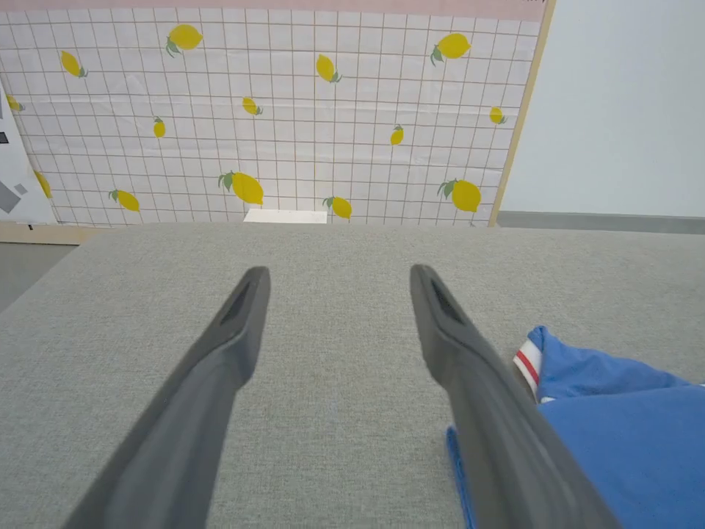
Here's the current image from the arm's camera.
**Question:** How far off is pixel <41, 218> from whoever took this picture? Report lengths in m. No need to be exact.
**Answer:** Approximately 0.89 m.

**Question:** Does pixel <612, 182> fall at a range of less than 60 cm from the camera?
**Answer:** No.

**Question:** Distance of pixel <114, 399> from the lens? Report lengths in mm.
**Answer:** Approximately 230 mm.

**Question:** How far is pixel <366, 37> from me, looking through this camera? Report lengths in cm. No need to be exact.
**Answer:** Approximately 71 cm.

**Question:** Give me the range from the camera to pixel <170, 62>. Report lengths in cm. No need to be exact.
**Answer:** Approximately 71 cm.

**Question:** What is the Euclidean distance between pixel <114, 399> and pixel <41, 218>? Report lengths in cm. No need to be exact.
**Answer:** Approximately 97 cm.

